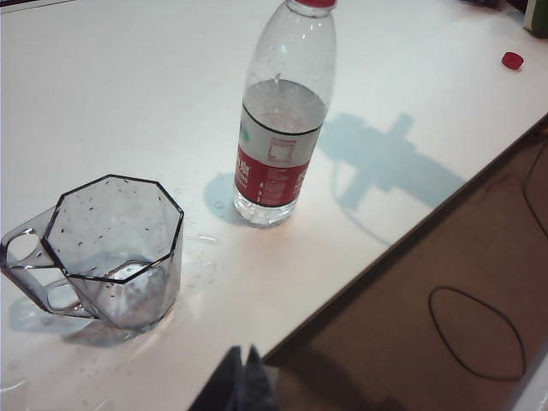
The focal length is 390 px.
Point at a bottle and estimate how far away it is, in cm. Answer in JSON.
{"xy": [288, 90], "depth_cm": 26.7}
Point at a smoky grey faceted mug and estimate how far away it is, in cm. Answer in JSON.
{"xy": [111, 235], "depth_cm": 29.6}
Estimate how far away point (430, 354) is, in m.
1.07
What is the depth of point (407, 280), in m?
1.20
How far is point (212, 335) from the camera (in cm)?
31.3
